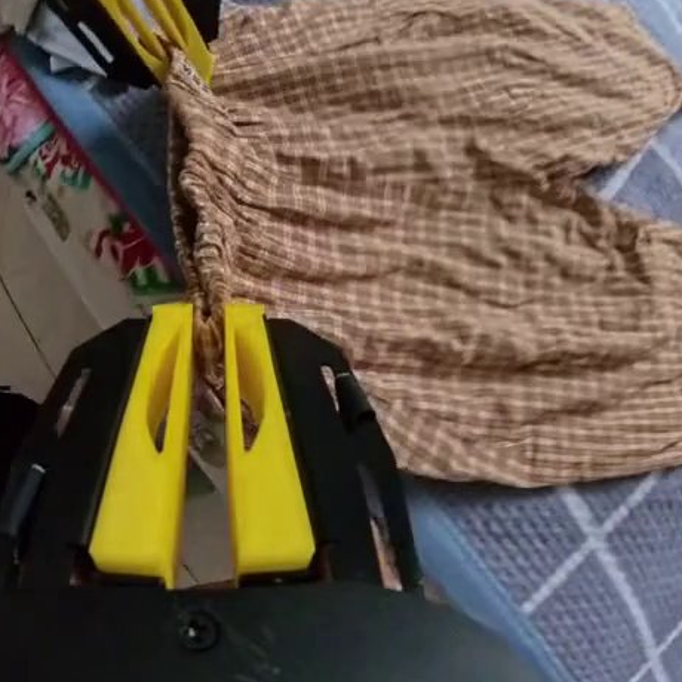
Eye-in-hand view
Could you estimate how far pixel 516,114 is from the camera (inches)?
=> 12.9 inches.
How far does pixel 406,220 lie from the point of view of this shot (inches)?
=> 11.6 inches.
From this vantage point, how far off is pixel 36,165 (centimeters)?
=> 30.1 centimeters.
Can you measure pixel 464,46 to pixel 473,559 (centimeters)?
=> 42.4 centimeters.
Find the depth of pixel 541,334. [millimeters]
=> 290 millimeters.
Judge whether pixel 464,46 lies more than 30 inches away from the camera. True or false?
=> False.
